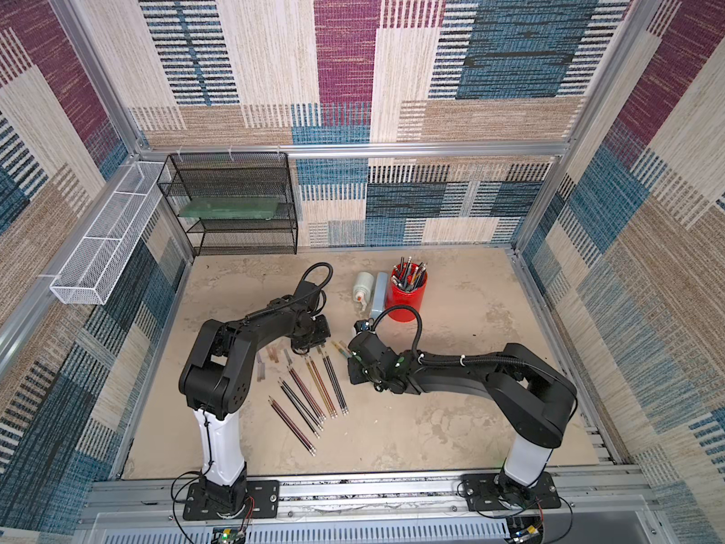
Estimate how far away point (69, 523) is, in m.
0.710
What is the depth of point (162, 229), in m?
1.106
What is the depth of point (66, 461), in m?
0.709
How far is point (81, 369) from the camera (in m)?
0.752
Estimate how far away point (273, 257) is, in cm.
122.5
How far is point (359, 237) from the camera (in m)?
1.244
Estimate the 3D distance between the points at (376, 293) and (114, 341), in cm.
70.4
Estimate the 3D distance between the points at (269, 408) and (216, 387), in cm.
43.0
